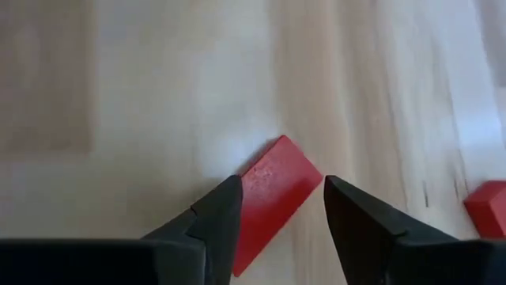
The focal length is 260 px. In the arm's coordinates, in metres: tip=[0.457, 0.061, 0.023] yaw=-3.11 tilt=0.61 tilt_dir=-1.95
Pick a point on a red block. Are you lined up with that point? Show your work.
Red block: at (273, 194)
Where the gripper would land if lowered vertically: (273, 188)
Error right in the image ≈ 0.000 m
Error up in the image ≈ -0.003 m
Image right, in the arm's axes = (cos(yaw), sin(yaw)) = (cos(-3.11), sin(-3.11)) = (-1.000, -0.032)
Image up, in the arm's axes = (-sin(yaw), cos(yaw)) = (0.032, -1.000)
Move = error right × image right + error up × image up = 0.000 × (-1.000, -0.032) + (-0.003) × (0.032, -1.000) = (0.000, 0.003) m
Goal = tip + move = (0.457, 0.061) + (0.000, 0.003) = (0.457, 0.064) m
Length of the move = √(0.000² + 0.003²) = 0.003 m
Lined up (within 0.02 m)? 0.003 < 0.02, so yes
